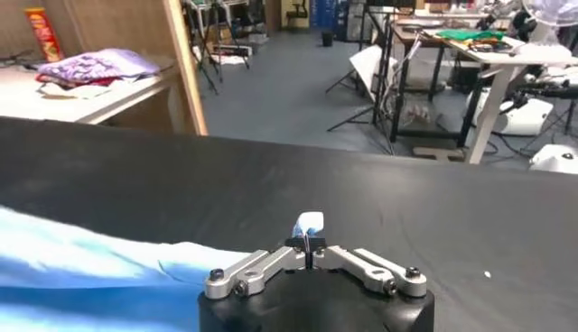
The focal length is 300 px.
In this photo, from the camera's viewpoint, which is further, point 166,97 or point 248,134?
point 248,134

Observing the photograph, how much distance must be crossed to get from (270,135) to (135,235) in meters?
2.075

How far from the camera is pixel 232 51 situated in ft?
15.153

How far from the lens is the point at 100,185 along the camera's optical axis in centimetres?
49.6

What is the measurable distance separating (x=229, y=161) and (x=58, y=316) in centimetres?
32.3

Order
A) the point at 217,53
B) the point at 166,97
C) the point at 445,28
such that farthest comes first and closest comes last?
1. the point at 217,53
2. the point at 445,28
3. the point at 166,97

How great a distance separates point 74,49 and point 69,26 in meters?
0.097

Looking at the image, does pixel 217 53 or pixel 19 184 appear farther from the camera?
pixel 217 53

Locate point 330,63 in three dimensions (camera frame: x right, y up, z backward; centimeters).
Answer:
(57.4, 157.4, -435.2)

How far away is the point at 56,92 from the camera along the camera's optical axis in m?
0.862

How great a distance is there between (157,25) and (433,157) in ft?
5.948

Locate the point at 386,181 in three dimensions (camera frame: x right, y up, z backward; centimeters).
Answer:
(15.5, -1.8, -48.5)

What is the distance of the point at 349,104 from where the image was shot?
2979 millimetres

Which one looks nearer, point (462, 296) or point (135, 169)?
point (462, 296)

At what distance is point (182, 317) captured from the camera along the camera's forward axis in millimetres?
296

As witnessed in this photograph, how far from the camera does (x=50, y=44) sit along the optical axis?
122.8 cm

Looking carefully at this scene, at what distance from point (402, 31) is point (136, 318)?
2.298 m

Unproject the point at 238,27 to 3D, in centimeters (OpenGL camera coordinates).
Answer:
(-94.7, 260.7, -537.8)

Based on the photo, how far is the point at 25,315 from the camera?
0.986ft

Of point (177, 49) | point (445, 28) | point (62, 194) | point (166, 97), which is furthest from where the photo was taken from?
point (445, 28)

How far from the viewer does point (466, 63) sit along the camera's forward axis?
3.223 m

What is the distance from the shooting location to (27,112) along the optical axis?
788 millimetres

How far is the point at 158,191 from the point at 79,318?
216mm
